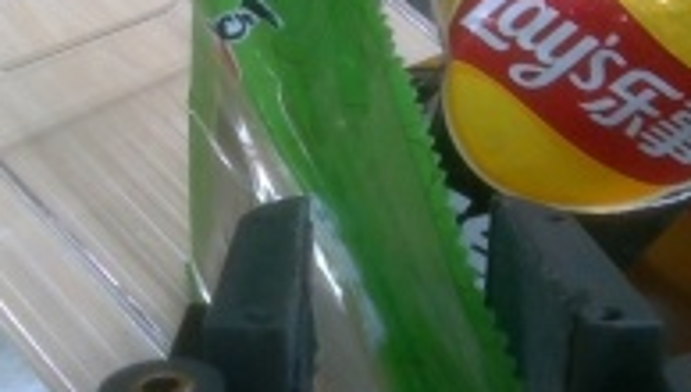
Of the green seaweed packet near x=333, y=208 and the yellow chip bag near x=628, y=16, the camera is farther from the yellow chip bag.
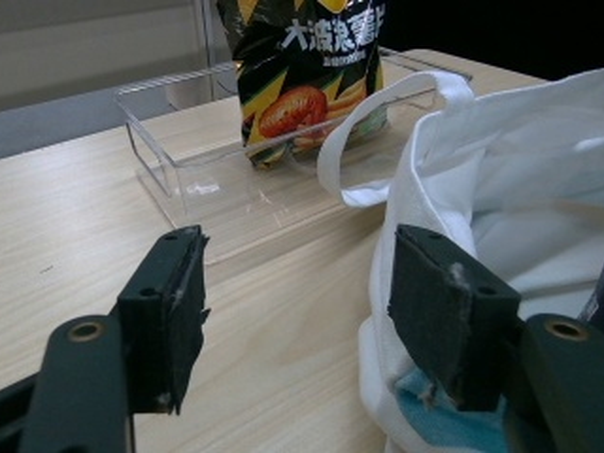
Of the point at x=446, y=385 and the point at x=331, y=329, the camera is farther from the point at x=331, y=329.
